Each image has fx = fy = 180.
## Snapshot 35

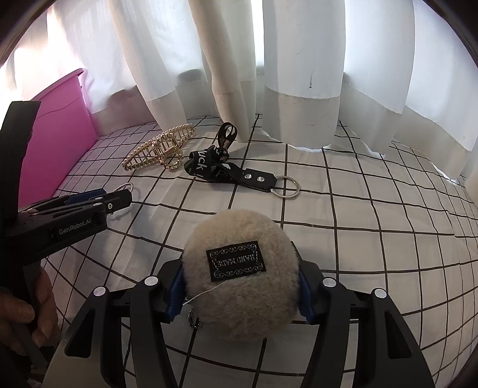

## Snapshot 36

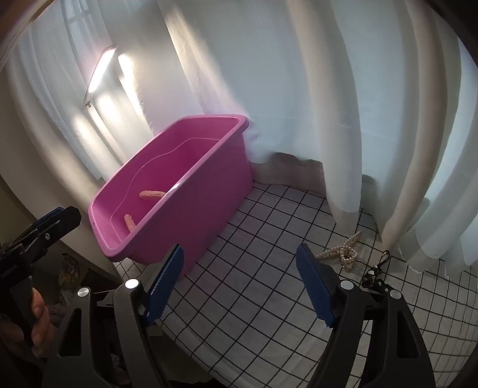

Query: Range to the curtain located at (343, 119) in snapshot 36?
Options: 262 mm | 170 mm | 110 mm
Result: 170 mm
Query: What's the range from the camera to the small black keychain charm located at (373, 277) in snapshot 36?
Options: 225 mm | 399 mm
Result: 225 mm
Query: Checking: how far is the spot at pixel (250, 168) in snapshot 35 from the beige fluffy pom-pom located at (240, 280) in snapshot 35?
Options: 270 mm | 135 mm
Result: 135 mm
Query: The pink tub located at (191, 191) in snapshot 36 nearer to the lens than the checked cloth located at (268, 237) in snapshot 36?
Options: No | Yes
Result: Yes
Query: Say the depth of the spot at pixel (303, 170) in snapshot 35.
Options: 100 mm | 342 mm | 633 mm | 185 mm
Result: 185 mm
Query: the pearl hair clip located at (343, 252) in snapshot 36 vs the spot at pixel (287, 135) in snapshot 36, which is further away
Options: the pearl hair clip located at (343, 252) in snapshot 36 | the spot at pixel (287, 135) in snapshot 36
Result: the spot at pixel (287, 135) in snapshot 36
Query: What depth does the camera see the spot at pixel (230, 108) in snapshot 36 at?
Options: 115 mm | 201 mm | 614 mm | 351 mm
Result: 351 mm
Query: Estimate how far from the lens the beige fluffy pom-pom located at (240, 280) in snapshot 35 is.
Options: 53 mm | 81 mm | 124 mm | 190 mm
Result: 81 mm
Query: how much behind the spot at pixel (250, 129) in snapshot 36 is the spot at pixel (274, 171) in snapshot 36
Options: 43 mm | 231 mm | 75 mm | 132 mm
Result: 75 mm
